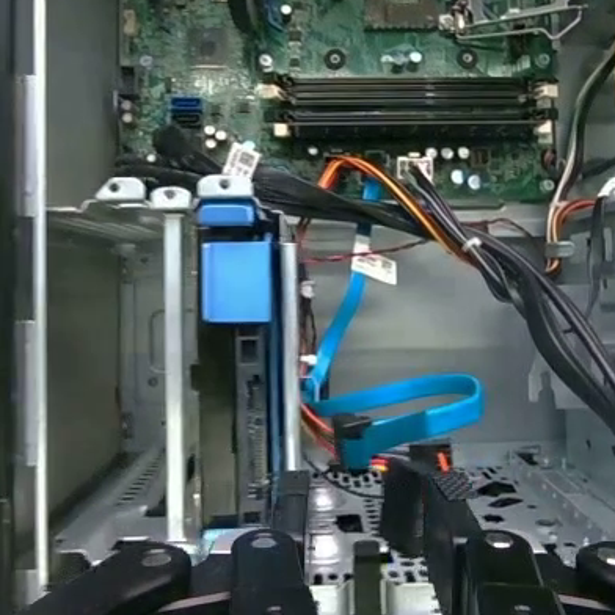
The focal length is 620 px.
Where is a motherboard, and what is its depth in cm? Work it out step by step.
Pixel: (314, 18)
Edges: (121, 34), (555, 42)
Span in pixels = sqrt((555 - 121)**2 + (42 - 34)**2) = 434 px
True span ~ 24.5 cm
Distance from the camera = focal length * true span / span in pixels = 620 * 24.5 / 434 = 35.0 cm
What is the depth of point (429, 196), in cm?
30.1
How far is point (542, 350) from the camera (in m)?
0.249
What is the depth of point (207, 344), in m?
0.207
